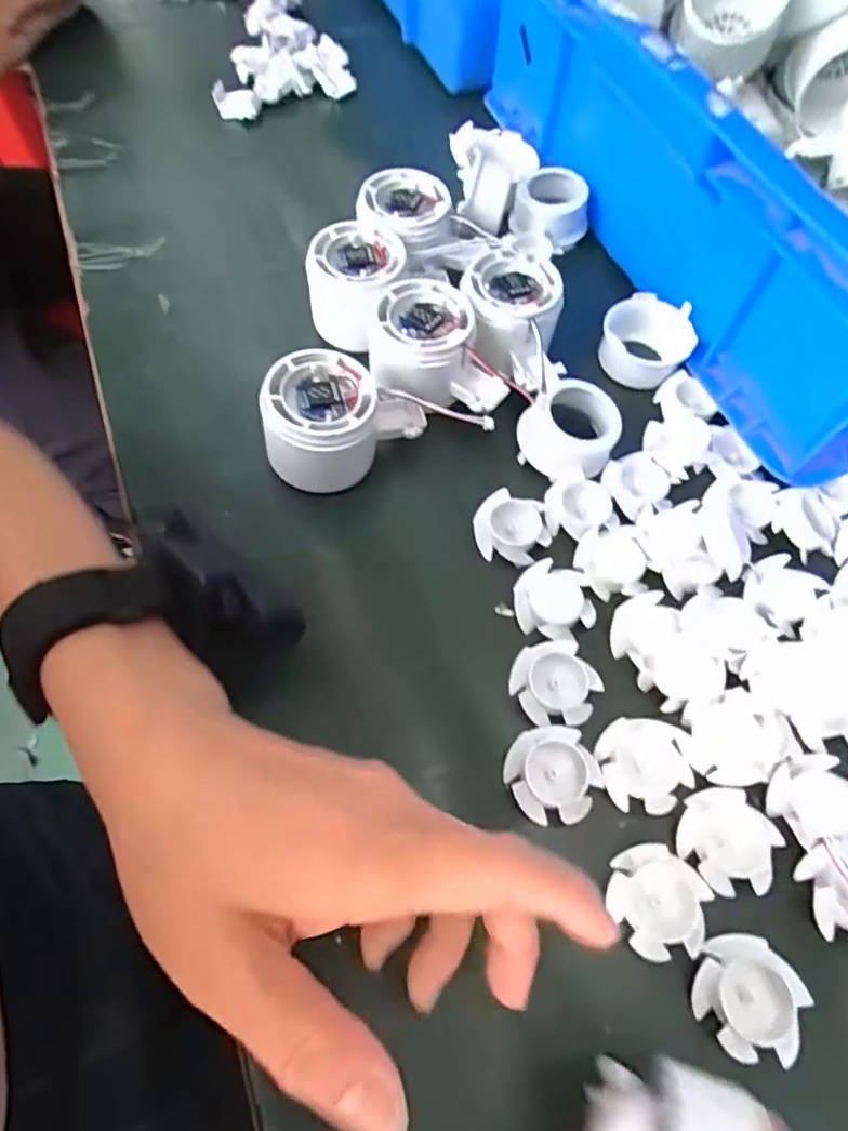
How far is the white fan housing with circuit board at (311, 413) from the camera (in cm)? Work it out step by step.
Edges: (318, 349), (319, 495)
Actual size ~ 7.6 cm
Apparent size = sqrt((319 - 318)**2 + (495 - 349)**2) = 146 px
Focal length ~ 620 px
Distance from the camera = focal length * actual size / apparent size = 620 * 7.6 / 146 = 32.3 cm
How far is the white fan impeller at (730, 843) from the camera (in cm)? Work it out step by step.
Edges: (729, 788), (729, 898)
Actual size ~ 4.8 cm
Apparent size = 898 - 788 = 110 px
Distance from the camera = focal length * actual size / apparent size = 620 * 4.8 / 110 = 27.1 cm
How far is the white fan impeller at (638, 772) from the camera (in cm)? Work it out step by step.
Edges: (594, 759), (689, 759)
Actual size ~ 4.3 cm
Apparent size = 689 - 594 = 95 px
Distance from the camera = focal length * actual size / apparent size = 620 * 4.3 / 95 = 28.1 cm
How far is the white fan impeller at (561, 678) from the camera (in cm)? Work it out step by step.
Edges: (508, 683), (603, 684)
Actual size ~ 4.5 cm
Apparent size = sqrt((603 - 508)**2 + (684 - 683)**2) = 95 px
Distance from the camera = focal length * actual size / apparent size = 620 * 4.5 / 95 = 29.4 cm
